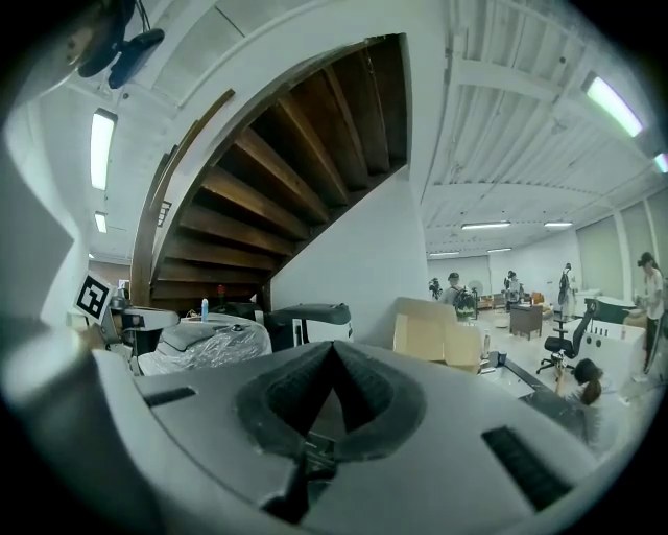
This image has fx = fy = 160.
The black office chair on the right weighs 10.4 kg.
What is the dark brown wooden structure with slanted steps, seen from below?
A staircase

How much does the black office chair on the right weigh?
The black office chair weighs 10.4 kg.

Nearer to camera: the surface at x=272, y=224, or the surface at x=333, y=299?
the surface at x=272, y=224

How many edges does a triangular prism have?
A triangular prism has nine edges.

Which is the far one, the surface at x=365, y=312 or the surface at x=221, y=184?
the surface at x=365, y=312

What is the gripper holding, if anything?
Nothing

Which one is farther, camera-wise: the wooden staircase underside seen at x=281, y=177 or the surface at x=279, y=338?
the surface at x=279, y=338

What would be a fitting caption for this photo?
A fisheye view from a gripper looks out over a bright white workspace with a wooden staircase and several people.

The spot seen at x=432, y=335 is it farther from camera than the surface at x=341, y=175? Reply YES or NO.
NO

